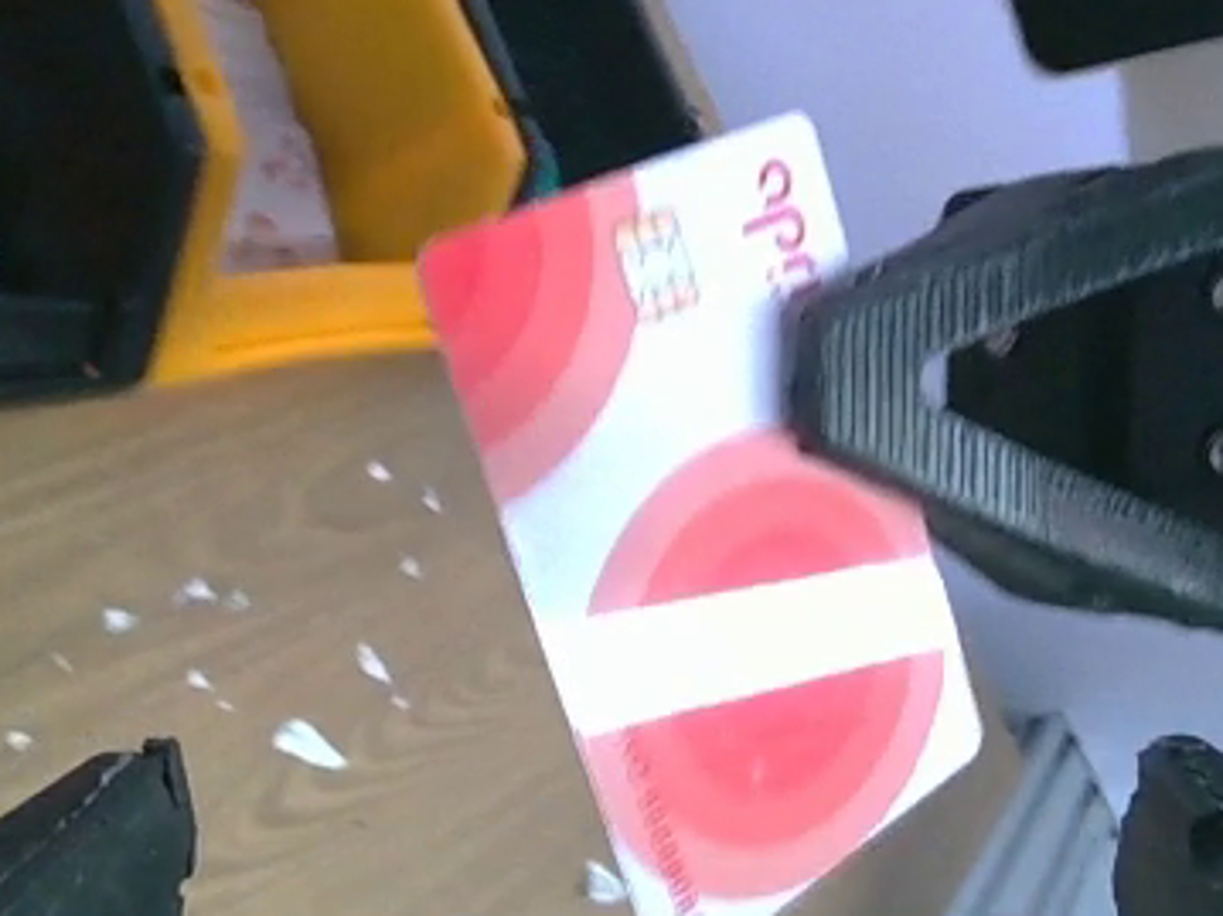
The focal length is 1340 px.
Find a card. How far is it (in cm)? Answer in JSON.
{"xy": [737, 607], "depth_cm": 14.8}
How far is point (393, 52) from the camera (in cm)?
42.4
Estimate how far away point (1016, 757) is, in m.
0.699
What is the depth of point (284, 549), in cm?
37.9
